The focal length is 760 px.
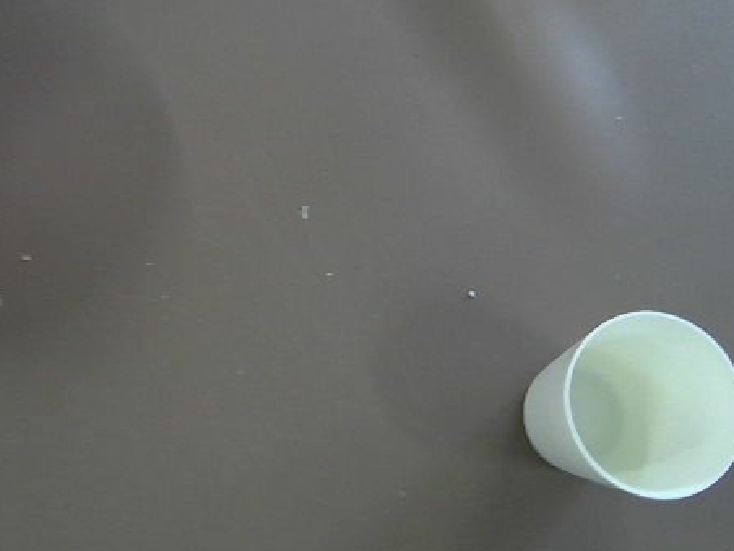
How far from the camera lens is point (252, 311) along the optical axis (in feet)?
1.270

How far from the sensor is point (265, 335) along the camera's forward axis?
385mm

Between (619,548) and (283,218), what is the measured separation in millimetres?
238

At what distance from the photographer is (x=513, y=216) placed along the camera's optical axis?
1.379ft

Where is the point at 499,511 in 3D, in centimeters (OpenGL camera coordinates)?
(6.5, -11.6, -37.9)

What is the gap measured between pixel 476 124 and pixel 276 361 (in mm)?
175

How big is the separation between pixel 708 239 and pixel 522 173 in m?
0.110

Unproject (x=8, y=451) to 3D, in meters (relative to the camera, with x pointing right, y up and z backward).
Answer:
(-0.172, -0.085, -0.353)

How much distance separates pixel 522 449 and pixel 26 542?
24.5 centimetres

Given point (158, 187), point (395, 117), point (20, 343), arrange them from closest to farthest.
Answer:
point (20, 343) → point (158, 187) → point (395, 117)

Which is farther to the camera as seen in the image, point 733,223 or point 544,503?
point 733,223

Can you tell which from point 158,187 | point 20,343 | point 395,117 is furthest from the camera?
point 395,117

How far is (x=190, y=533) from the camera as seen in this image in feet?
1.165

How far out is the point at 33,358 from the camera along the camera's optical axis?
1.200 ft

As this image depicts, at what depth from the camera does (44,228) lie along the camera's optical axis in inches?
15.10

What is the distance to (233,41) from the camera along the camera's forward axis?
425 millimetres

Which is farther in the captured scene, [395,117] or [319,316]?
[395,117]

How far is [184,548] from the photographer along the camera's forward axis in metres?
0.353

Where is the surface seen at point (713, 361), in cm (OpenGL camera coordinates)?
(15.2, -3.8, -34.2)

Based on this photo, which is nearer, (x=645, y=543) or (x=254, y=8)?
(x=645, y=543)

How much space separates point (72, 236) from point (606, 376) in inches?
11.30

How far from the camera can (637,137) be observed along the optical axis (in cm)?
44.3

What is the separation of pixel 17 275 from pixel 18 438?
3.22 inches
